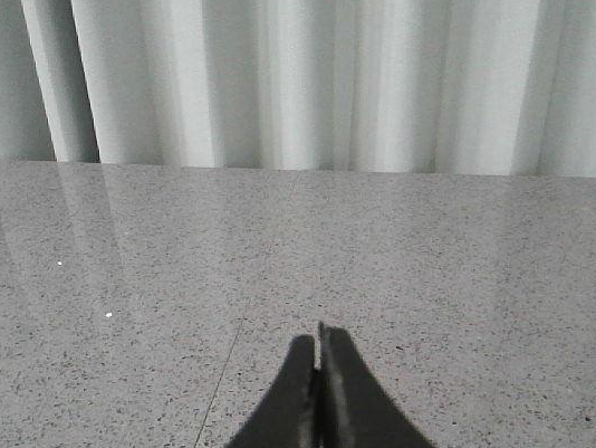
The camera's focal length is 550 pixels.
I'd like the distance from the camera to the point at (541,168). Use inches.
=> 28.5 in
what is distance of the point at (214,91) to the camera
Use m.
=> 0.698 m
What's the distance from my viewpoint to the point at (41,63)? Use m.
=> 0.717 m
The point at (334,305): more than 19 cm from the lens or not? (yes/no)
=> Yes
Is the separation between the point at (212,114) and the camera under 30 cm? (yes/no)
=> No
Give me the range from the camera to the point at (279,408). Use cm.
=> 8.4 cm
